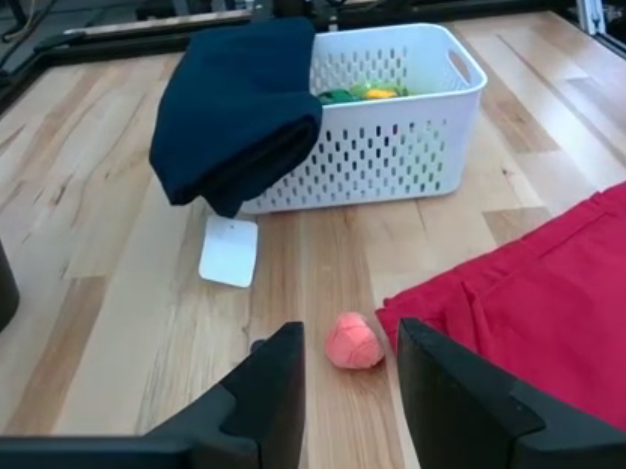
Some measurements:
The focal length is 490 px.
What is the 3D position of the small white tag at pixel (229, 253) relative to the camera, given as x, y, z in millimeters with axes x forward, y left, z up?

(325, 48, 2)

